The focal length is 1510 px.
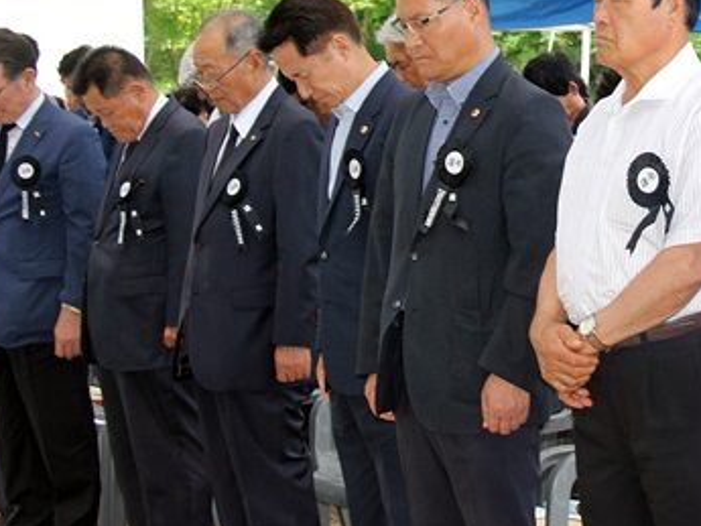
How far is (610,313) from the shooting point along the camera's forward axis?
3.03 m

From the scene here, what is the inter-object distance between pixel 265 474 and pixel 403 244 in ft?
4.23

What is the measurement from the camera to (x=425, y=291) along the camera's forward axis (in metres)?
3.55

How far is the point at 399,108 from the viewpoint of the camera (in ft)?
13.0

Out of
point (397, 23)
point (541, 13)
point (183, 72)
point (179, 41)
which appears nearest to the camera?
point (397, 23)

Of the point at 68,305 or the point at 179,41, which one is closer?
the point at 68,305

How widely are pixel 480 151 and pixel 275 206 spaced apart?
116 cm

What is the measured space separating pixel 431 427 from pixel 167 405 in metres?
1.71

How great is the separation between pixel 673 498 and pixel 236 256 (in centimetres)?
187

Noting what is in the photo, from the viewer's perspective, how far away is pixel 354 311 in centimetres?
419

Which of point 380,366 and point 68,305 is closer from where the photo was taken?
point 380,366

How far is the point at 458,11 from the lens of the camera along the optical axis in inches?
141

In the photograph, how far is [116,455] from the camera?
17.5ft

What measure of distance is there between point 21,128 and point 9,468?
4.08 feet

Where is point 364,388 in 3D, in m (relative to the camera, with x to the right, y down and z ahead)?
(0.04, 0.33, 4.04)

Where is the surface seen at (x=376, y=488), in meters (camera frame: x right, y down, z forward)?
(0.08, 0.65, 4.41)

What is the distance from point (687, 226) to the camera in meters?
2.97

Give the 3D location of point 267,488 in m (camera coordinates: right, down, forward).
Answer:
(-0.25, 0.69, 4.68)

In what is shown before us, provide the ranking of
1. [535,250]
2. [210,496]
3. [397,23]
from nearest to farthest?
[535,250]
[397,23]
[210,496]

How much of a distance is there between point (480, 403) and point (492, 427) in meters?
0.07

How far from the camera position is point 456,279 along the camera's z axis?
351 cm

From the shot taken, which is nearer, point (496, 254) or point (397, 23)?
point (496, 254)

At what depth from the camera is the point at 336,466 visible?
16.2ft
